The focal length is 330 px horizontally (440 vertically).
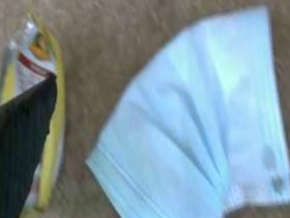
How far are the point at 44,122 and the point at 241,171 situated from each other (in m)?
0.12

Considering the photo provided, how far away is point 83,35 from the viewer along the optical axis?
248 mm

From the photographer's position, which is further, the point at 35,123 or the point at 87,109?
the point at 87,109

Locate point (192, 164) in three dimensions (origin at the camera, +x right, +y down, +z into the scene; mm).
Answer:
(29, 25, 200)

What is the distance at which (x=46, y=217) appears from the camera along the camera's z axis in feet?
0.78

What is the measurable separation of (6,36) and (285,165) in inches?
8.57

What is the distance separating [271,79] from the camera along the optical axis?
19.4 centimetres

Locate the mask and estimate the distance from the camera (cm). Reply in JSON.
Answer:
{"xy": [200, 145], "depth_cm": 19.9}

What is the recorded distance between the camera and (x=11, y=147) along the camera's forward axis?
0.313 ft

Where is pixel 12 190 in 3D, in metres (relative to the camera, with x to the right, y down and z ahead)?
(-0.037, 0.017, 0.096)

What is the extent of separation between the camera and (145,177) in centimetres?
21.1

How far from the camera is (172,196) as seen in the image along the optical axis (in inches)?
7.98

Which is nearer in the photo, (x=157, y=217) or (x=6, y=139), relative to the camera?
(x=6, y=139)

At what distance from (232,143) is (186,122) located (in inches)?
1.15

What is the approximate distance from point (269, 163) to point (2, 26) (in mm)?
216

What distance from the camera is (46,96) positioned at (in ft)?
0.39

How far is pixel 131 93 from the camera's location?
8.59 inches
